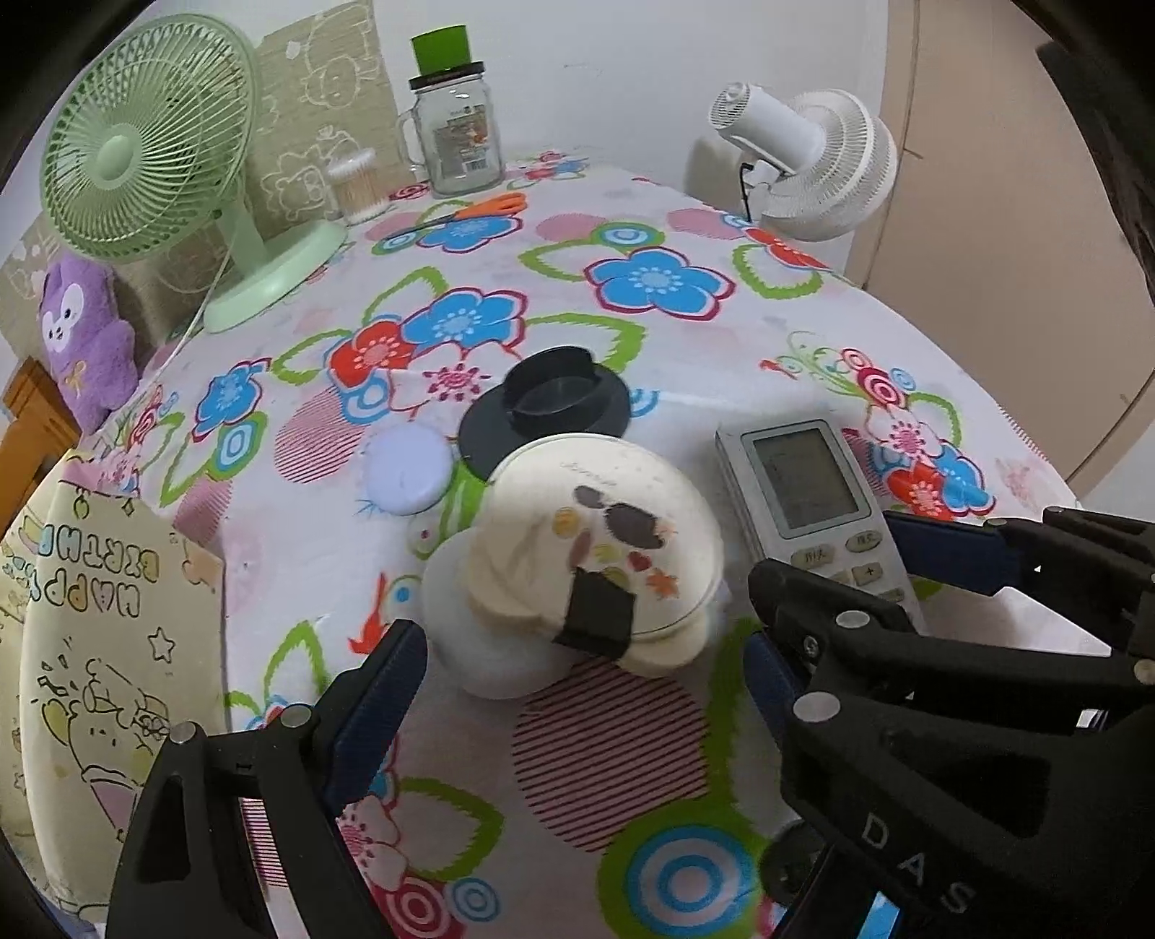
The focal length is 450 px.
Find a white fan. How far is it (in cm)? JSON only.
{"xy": [809, 167], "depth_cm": 43.6}
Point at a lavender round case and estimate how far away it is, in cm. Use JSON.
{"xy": [405, 470], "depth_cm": 16.0}
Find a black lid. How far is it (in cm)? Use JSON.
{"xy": [556, 405], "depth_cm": 16.2}
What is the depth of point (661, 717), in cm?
11.7
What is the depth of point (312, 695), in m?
0.125
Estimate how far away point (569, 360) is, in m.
0.170
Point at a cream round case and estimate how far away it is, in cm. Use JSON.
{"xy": [600, 535], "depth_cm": 12.2}
